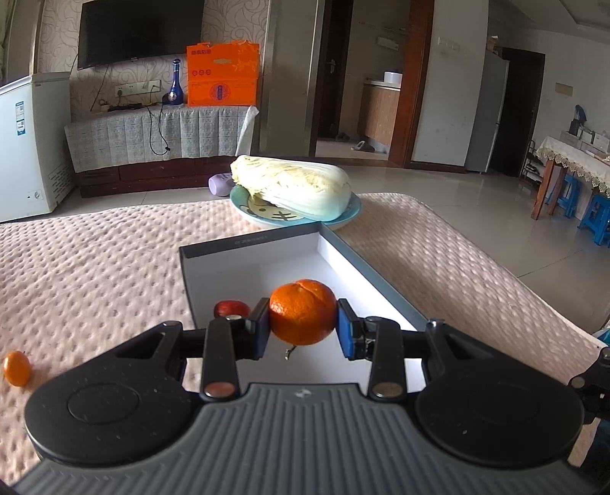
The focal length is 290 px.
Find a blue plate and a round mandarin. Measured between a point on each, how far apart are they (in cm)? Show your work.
Blue plate: at (354, 213), depth ~ 42.3 cm
Round mandarin: at (302, 316), depth ~ 12.9 cm
Gap across the image ~ 10.6 cm
Depth gap = 42.3 - 12.9 = 29.4 cm
Distance = sqrt(gap across the image**2 + depth gap**2) = sqrt(10.6**2 + 29.4**2) = 31.3 cm
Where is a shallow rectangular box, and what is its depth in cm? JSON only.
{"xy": [248, 266], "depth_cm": 32.3}
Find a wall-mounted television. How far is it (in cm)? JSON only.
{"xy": [139, 32], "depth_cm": 128.4}
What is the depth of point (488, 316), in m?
0.284
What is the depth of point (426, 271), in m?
0.355
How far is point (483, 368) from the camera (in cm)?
6.1
